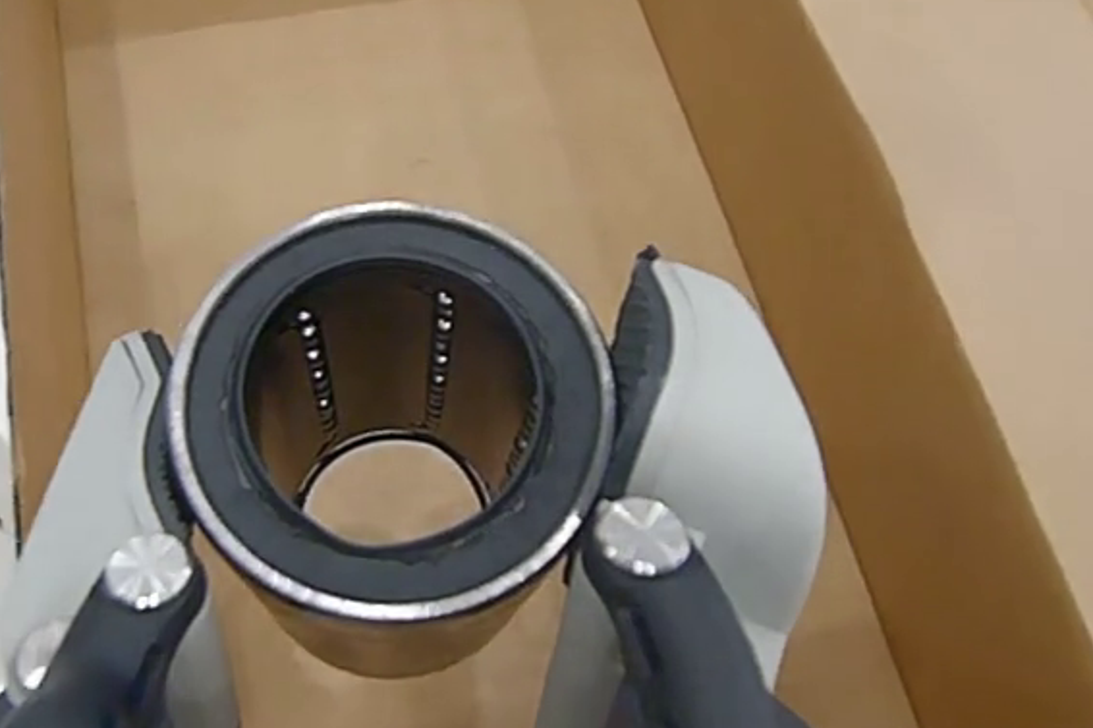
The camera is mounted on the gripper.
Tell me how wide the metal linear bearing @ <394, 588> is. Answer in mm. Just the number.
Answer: 51
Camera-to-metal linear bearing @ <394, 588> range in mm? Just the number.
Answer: 99
